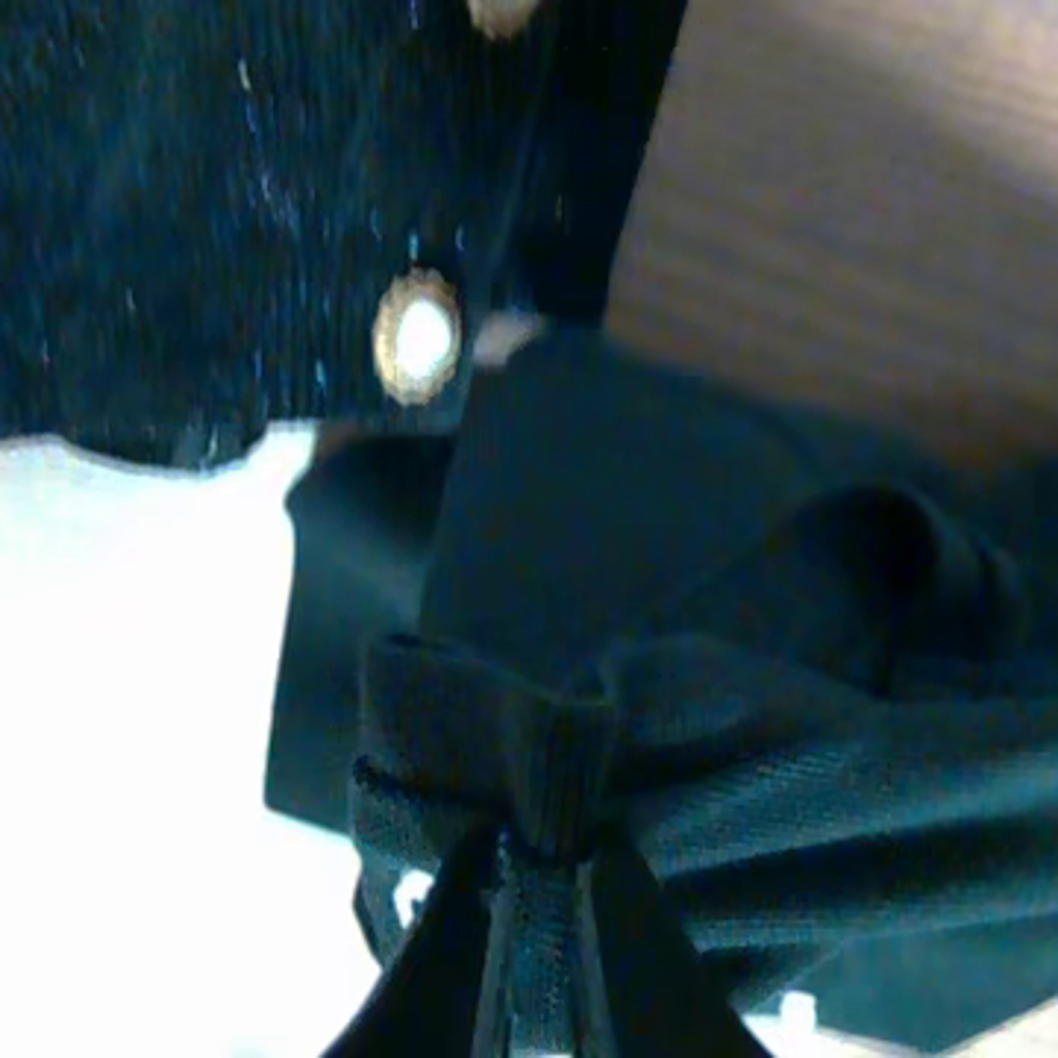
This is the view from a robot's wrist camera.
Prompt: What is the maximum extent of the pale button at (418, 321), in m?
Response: It measures roughly 0.025 metres.

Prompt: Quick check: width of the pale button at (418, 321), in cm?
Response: Just about 1.7 centimetres.

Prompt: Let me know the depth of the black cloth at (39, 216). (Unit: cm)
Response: About 19.2 centimetres from the camera.

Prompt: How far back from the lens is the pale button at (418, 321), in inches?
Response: 7.2 inches, roughly.

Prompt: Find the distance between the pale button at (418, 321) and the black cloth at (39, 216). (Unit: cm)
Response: 8.2 centimetres

